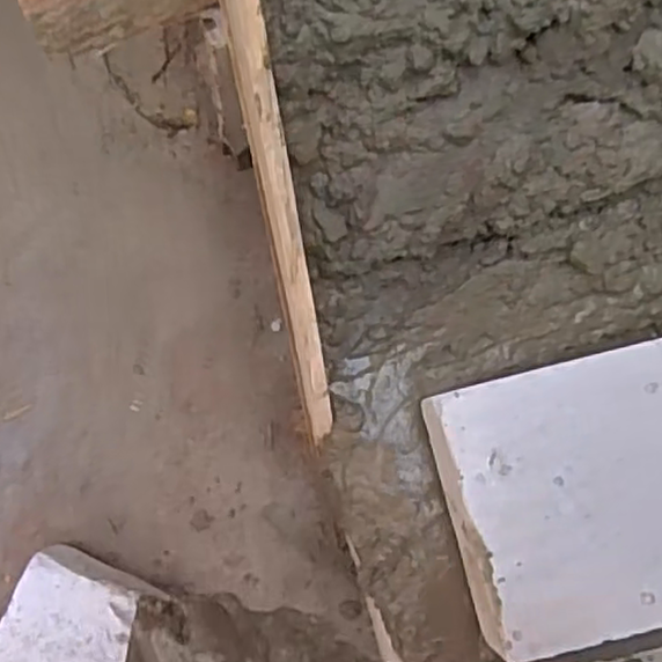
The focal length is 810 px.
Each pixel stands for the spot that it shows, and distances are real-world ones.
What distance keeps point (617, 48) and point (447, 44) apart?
125mm

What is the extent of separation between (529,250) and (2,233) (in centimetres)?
60.4

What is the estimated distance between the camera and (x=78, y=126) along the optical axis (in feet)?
3.146

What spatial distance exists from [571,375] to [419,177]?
184mm

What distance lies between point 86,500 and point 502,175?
569 mm

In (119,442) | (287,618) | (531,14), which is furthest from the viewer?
(119,442)

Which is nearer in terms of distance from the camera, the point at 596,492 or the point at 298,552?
the point at 596,492

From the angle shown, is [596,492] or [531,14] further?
[596,492]

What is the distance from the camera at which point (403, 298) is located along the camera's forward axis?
0.683 m

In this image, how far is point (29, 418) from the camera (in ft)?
2.927

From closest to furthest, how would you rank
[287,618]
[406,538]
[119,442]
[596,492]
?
[287,618] < [596,492] < [406,538] < [119,442]

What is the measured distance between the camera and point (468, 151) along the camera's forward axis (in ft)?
1.975

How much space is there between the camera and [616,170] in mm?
622

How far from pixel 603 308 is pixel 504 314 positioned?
0.273 feet

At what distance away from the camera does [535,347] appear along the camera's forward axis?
696mm

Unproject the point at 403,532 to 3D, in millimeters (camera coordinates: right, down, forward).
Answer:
(60, 169, 676)

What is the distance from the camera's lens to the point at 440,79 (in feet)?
1.840

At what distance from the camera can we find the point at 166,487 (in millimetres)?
894

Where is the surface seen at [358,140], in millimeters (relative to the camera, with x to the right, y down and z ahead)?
(18, -134, 590)

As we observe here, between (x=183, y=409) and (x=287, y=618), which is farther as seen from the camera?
(x=183, y=409)

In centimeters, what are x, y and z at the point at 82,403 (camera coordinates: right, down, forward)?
(-28.0, 8.2, 89.6)

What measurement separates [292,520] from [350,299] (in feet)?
1.097

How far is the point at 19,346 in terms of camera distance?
0.897 meters
